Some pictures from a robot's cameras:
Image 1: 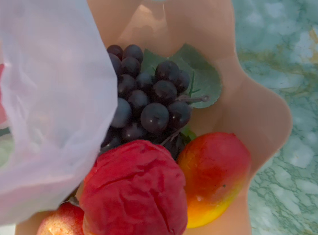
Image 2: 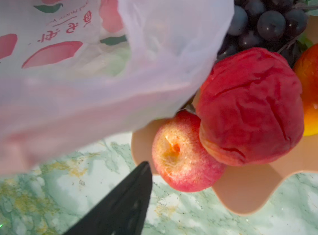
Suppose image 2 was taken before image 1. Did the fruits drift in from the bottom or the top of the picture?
the top
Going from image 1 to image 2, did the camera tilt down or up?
down
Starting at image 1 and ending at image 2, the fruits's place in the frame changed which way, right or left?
right
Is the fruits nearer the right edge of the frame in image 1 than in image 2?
no
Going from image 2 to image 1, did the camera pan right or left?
right
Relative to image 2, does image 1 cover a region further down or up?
up
